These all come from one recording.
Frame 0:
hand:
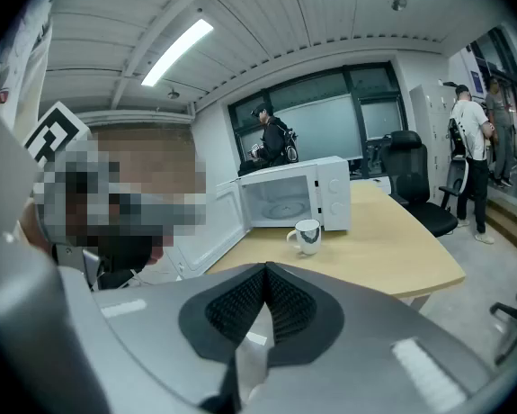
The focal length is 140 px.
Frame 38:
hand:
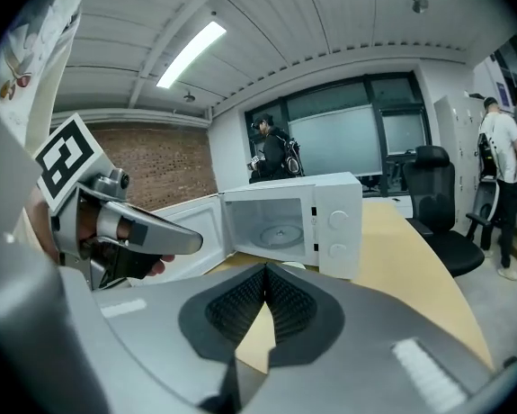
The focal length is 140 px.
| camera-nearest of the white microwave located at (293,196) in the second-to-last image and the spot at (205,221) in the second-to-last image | the spot at (205,221) in the second-to-last image |
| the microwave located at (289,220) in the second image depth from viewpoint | 65.5 cm |
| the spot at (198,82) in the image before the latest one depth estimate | 193.9 cm |
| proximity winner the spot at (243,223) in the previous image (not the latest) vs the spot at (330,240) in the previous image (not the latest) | the spot at (330,240) in the previous image (not the latest) |
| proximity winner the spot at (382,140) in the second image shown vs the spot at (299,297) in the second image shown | the spot at (299,297) in the second image shown |
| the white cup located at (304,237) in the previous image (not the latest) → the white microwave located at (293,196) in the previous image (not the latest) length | 43.6 cm |
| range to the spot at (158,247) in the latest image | 10.2 cm |
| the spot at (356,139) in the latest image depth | 180.8 cm |
